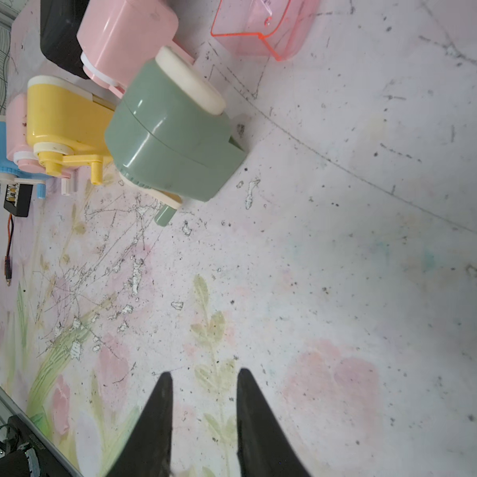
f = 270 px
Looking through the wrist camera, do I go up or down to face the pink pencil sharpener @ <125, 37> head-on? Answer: up
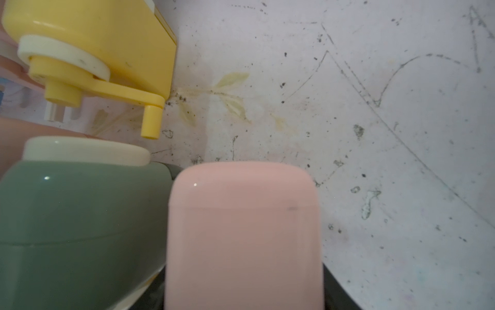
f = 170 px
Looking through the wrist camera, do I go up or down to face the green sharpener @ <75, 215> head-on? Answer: up
